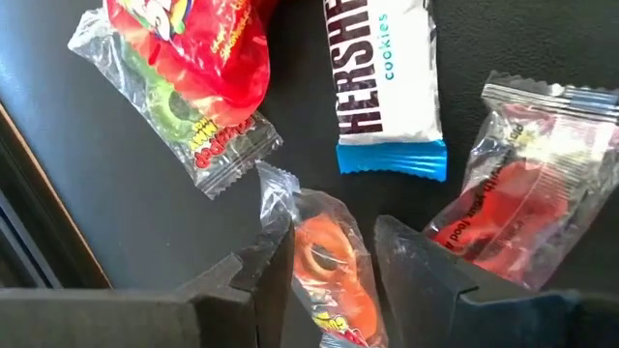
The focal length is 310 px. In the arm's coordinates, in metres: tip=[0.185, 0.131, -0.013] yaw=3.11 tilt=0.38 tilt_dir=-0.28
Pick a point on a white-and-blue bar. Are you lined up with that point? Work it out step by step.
White-and-blue bar: pixel (382, 81)
Spot straight below the gripper: (340, 231)
Gap right in the picture ≈ 0.013 m
Gap up in the picture ≈ 0.049 m
Picture right, in the arm's axes = (cos(yaw), sin(yaw)) = (cos(3.11), sin(3.11)) = (-1.000, 0.032)
Picture up, in the arm's axes = (-sin(yaw), cos(yaw)) = (-0.032, -1.000)
Move = gap right * picture right + gap up * picture up = 0.013 * (-1.000, 0.032) + 0.049 * (-0.032, -1.000) = (-0.015, -0.049) m
Target = tip + move = (0.185, 0.131) + (-0.015, -0.049) = (0.170, 0.082) m
Distance to move = sqrt((-0.015)^2 + (-0.049)^2) = 0.051 m
Lined up (within 0.02 m)? 0.051 >= 0.02, so no
